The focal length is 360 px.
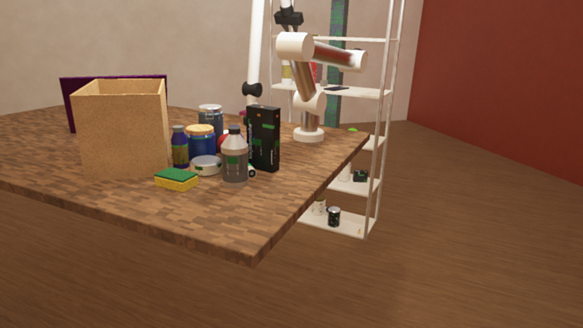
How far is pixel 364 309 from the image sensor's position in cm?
155.0

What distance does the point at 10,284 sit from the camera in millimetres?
1632

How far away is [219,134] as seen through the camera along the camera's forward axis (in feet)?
3.73

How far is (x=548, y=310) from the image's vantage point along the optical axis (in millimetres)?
1579

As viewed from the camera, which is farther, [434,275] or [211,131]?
[434,275]

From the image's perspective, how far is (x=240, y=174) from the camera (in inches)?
35.27

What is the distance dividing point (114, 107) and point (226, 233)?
1.452ft

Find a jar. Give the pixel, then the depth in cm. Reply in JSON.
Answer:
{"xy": [200, 140], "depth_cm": 103.8}

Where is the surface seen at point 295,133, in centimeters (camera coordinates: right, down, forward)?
(1.5, -11.2, 130.1)

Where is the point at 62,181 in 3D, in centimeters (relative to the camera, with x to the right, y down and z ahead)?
(-58.4, 4.4, 91.7)

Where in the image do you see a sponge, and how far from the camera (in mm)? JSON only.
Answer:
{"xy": [176, 179], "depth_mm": 868}

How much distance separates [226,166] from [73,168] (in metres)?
0.46

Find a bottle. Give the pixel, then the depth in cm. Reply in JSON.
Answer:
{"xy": [179, 148], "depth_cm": 99.5}

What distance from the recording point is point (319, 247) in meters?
1.99

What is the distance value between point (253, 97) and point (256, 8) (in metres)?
0.34

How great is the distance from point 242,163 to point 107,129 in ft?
1.13

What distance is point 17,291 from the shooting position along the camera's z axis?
1.59 m

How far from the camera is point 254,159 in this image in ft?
3.36

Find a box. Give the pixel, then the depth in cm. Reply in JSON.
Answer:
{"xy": [263, 136], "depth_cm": 98.5}

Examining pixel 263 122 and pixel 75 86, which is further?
pixel 75 86

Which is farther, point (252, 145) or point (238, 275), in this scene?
point (238, 275)
